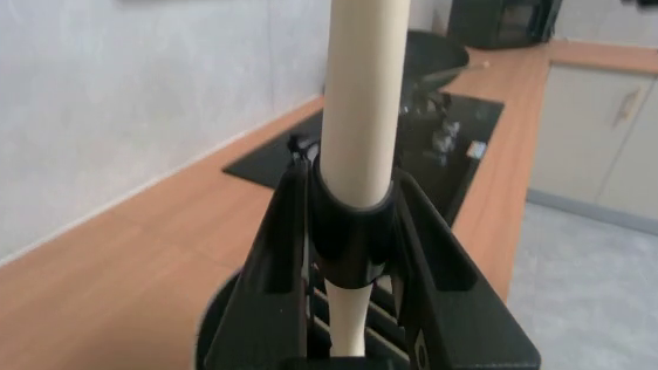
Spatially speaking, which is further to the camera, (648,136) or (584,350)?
(648,136)

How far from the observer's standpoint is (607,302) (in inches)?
54.40

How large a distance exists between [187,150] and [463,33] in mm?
1365

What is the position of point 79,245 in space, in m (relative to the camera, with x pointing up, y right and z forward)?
(-0.083, -0.347, 0.505)

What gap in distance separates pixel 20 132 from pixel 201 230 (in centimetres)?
26.4

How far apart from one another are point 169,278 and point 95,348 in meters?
0.116

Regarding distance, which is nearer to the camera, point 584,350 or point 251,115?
point 251,115

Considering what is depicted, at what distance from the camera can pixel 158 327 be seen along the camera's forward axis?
15.68 inches

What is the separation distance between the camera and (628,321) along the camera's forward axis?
51.96 inches

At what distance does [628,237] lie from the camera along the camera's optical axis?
168.1cm

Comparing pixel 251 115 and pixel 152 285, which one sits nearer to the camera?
pixel 152 285

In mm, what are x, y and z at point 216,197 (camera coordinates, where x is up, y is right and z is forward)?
(-21, -197, 651)

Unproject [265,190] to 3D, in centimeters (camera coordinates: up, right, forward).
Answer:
(-0.9, -11.6, 68.1)

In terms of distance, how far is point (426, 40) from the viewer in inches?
37.55

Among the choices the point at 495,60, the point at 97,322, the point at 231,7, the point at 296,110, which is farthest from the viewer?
the point at 495,60

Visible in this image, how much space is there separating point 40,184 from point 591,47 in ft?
7.106

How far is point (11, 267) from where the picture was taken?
459 millimetres

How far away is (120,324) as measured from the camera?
0.397 m

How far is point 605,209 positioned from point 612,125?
37.5 cm

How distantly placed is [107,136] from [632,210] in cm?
204.3

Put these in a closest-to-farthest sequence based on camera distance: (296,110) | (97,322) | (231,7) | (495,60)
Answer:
(97,322) < (231,7) < (296,110) < (495,60)

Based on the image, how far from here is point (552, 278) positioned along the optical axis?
1.471m

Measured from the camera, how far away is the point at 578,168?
1.721 m
